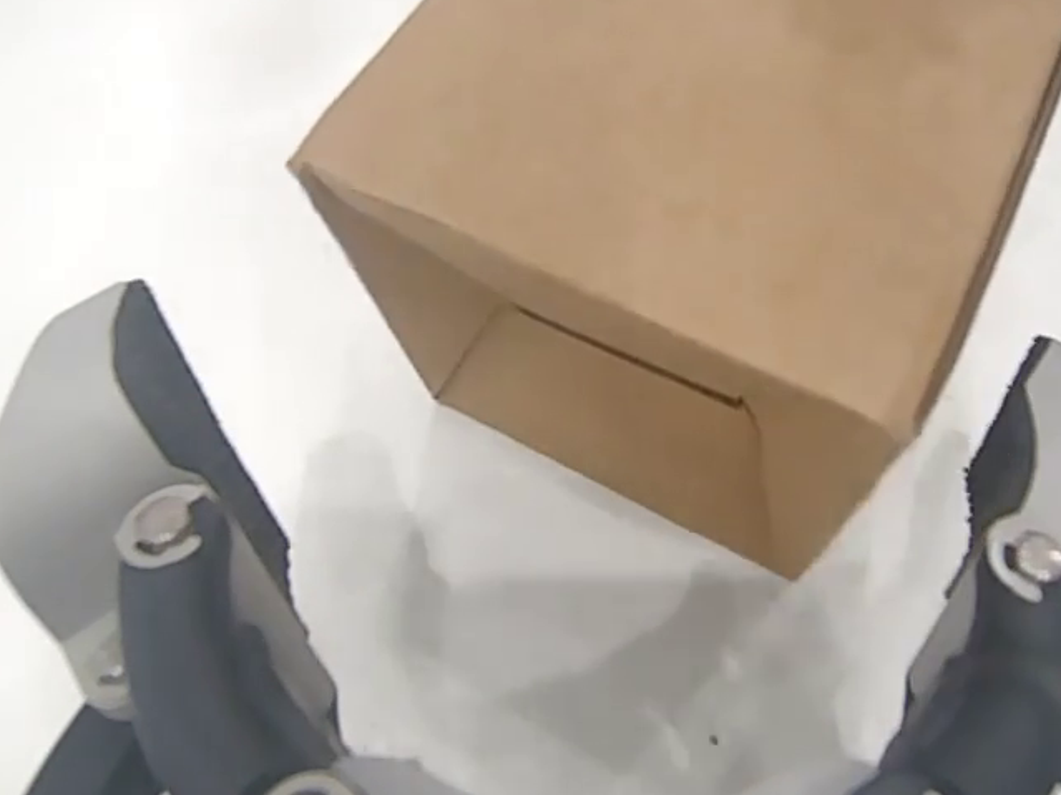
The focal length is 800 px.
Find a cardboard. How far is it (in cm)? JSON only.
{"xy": [673, 193], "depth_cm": 8.9}
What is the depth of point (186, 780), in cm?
6.7
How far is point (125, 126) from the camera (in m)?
0.207
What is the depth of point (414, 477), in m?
0.159
